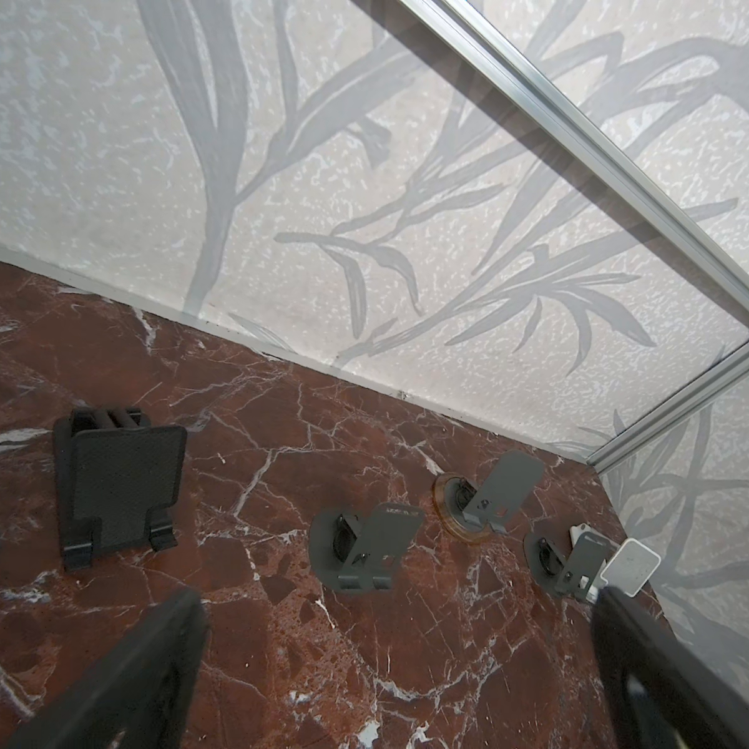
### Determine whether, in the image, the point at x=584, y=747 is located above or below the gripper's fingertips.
below

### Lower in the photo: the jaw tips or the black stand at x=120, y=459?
the jaw tips

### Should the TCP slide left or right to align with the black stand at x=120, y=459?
left

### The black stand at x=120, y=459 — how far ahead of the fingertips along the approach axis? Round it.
17 cm

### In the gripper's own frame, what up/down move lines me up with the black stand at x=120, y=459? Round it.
down 9 cm

